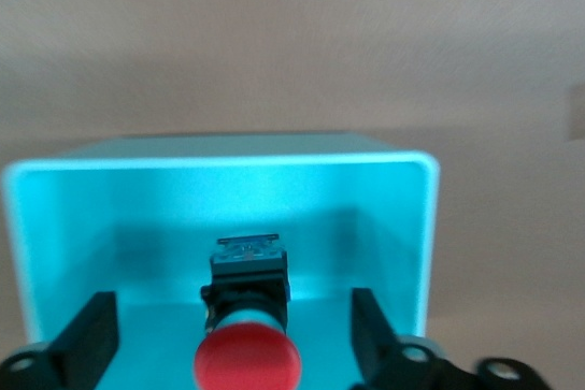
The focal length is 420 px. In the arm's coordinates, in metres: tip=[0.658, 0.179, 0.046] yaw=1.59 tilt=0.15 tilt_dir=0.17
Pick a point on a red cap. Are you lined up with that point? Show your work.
Red cap: pixel (245, 359)
Going straight down, the gripper lands at: (236, 301)
Error right in the image ≈ 0.004 m
Error up in the image ≈ -0.007 m
Image right, in the arm's axes = (cos(yaw), sin(yaw)) = (cos(1.59), sin(1.59)) = (-0.019, 1.000)
Image up, in the arm's axes = (-sin(yaw), cos(yaw)) = (-1.000, -0.019)
Move = error right × image right + error up × image up = 0.004 × (-0.019, 1.000) + (-0.007) × (-1.000, -0.019) = (0.007, 0.004) m
Goal = tip + move = (0.658, 0.179) + (0.007, 0.004) = (0.665, 0.183) m
Distance to move = √(0.007² + 0.004²) = 0.008 m
Lined up (within 0.02 m)? 0.008 < 0.02, so yes
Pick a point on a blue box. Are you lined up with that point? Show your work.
Blue box: pixel (124, 215)
Going straight down, the gripper lands at: (236, 301)
Error right in the image ≈ -0.060 m
Error up in the image ≈ 0.014 m
Image right, in the arm's axes = (cos(yaw), sin(yaw)) = (cos(1.59), sin(1.59)) = (-0.019, 1.000)
Image up, in the arm's axes = (-sin(yaw), cos(yaw)) = (-1.000, -0.019)
Move = error right × image right + error up × image up = -0.060 × (-0.019, 1.000) + 0.014 × (-1.000, -0.019) = (-0.013, -0.060) m
Goal = tip + move = (0.658, 0.179) + (-0.013, -0.060) = (0.645, 0.119) m
Distance to move = √((-0.013)² + (-0.060)²) = 0.061 m
Lined up (within 0.02 m)? 0.061 ≥ 0.02, so no
